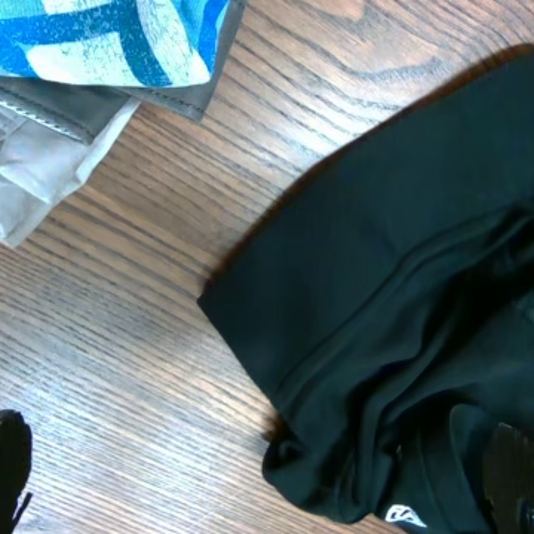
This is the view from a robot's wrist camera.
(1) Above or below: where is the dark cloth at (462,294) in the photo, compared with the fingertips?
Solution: In the photo, the dark cloth at (462,294) is above the fingertips.
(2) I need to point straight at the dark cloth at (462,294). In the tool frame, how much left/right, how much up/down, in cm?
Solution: Shift 8.9 cm to the right and 3.2 cm down.
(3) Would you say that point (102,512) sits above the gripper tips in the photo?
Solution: No.
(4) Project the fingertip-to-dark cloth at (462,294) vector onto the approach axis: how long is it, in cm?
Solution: That'd be 11.6 cm.
